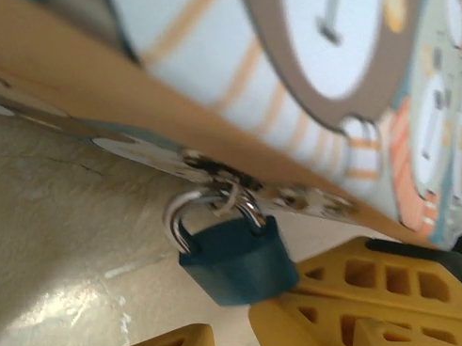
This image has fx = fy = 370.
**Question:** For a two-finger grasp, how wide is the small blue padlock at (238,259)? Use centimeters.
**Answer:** 2.4 cm

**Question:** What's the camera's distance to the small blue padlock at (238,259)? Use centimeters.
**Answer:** That's 8.3 cm.

